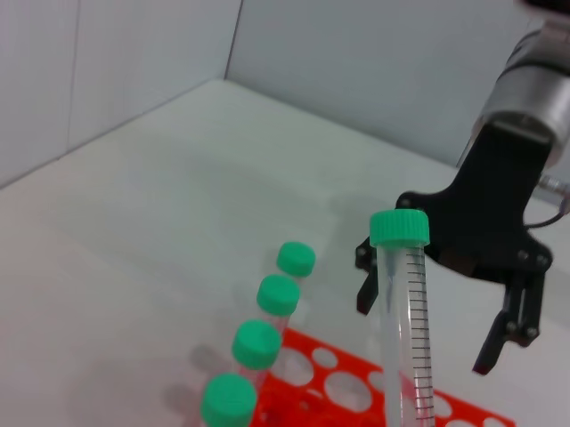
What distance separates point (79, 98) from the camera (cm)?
Roughly 51.2 centimeters.
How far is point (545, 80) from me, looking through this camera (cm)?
About 34.9 centimeters from the camera.
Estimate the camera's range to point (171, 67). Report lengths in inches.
Close to 26.0 inches.
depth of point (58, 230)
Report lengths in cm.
Approximately 43.6 centimeters.
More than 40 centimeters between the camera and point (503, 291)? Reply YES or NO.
YES
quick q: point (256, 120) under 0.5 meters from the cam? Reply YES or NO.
NO
